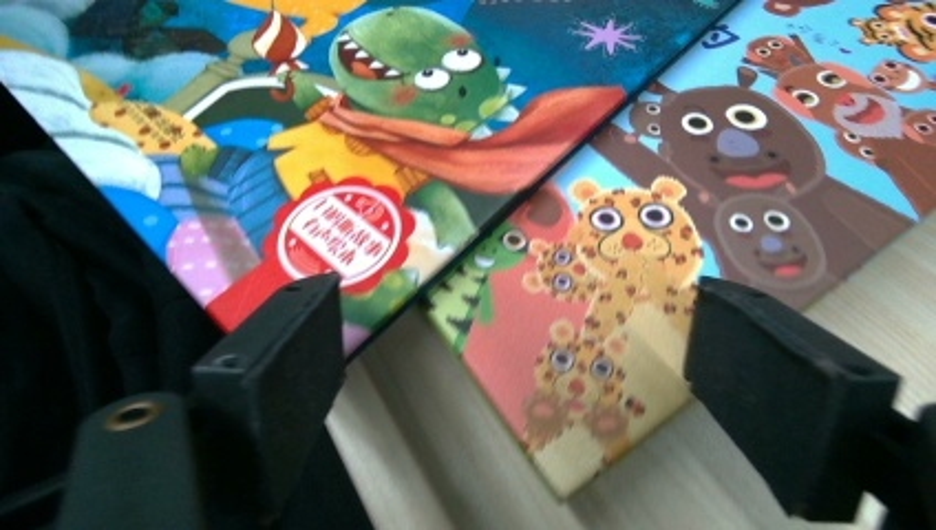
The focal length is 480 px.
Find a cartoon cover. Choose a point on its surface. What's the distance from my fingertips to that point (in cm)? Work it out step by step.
Where the fingertips would meet: at (505, 292), depth ≈ 11.2 cm
Cartoon cover: at (751, 179), depth ≈ 13.5 cm
Forward = object depth − fingertip depth = 13.5 − 11.2 = 2.3 cm
Right of the fingertips ≈ 7.1 cm
Down from the fingertips ≈ -3.0 cm
Straight-line distance = √(forward² + right² + down²) = √(2.3² + 7.1² + (-3.0)²) = 8.0 cm
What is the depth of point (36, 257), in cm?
21.0
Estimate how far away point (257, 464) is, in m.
0.061
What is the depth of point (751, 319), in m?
0.073
